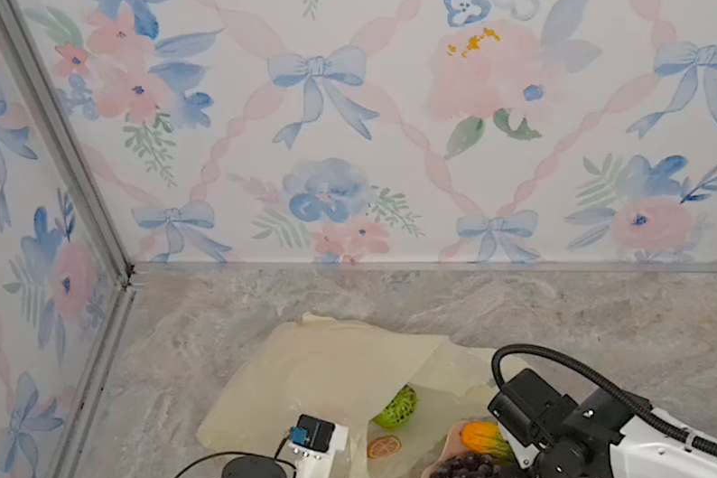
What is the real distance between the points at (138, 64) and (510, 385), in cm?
72.9
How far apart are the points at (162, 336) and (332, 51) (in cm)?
54.1
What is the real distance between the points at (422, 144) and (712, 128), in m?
0.460
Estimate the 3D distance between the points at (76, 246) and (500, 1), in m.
0.778
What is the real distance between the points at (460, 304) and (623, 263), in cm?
34.3
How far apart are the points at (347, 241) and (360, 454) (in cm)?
57.5
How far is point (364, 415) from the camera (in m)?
0.802
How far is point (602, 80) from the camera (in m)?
1.010
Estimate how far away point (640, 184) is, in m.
1.152
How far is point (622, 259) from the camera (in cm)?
128.8
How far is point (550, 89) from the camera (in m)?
1.024
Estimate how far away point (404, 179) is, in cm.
114.4
